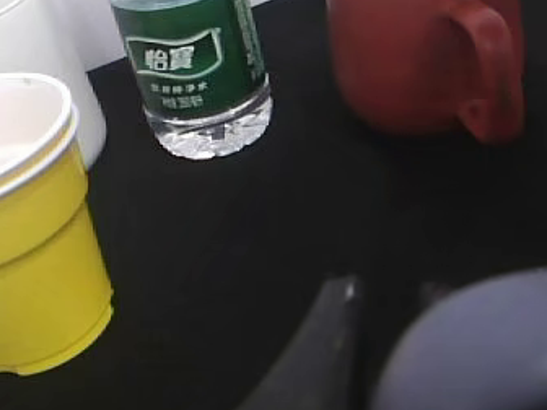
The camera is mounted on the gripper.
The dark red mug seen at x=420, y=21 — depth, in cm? 31.2cm.
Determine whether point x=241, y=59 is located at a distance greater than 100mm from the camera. Yes.
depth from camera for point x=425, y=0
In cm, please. 30.7cm.
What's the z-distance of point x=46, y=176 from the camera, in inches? 9.8in.
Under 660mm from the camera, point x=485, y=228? Yes.
